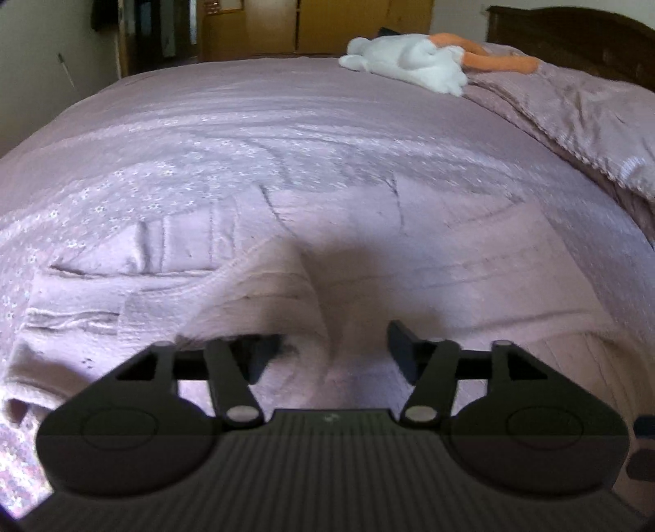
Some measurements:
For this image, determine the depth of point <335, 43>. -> Approximately 213.1 centimeters
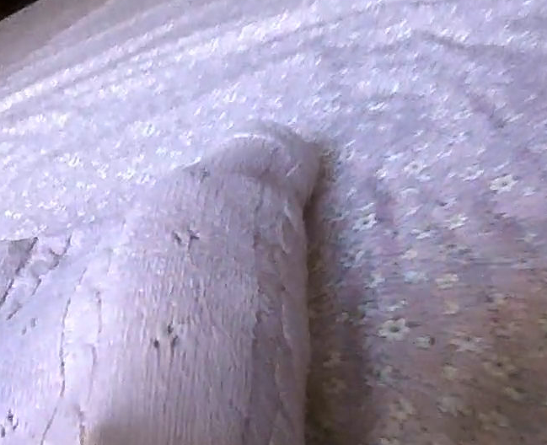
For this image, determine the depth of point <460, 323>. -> Approximately 23.9 centimeters
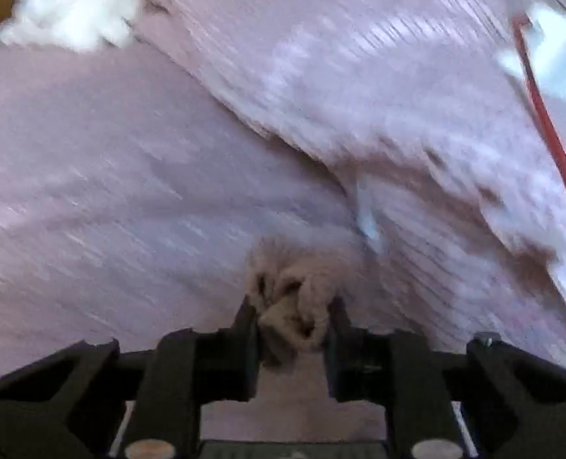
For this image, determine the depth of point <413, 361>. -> Approximately 8.4 centimeters
